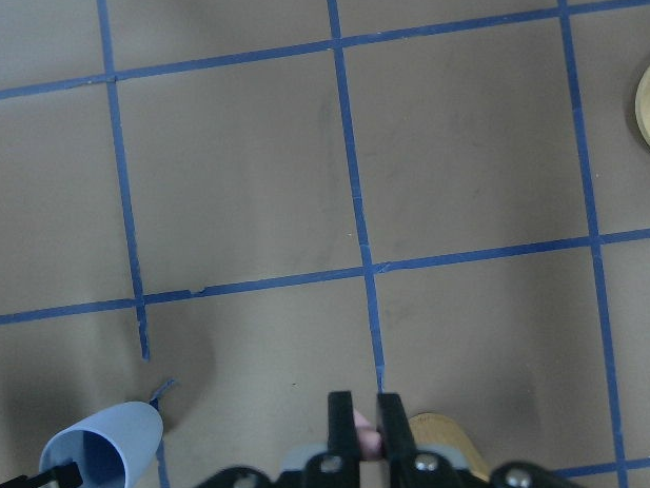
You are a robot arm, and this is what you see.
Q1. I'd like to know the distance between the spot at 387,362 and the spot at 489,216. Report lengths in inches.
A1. 7.3 in.

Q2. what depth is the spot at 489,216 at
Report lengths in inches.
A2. 19.9 in.

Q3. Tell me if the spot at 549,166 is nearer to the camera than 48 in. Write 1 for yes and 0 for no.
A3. 1

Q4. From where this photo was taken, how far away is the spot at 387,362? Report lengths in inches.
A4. 20.2 in.

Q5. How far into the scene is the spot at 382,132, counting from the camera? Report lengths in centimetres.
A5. 50.8 cm.

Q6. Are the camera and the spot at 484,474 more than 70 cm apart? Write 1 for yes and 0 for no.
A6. 0

